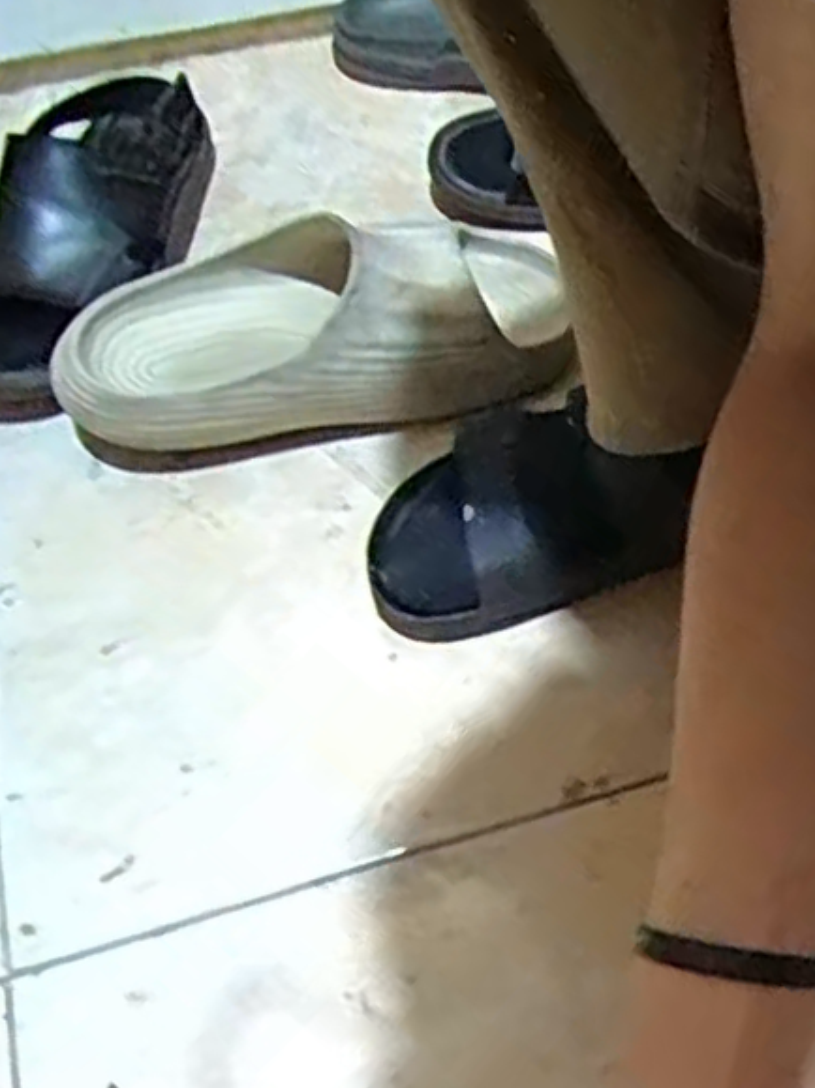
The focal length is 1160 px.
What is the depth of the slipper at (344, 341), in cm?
64.1
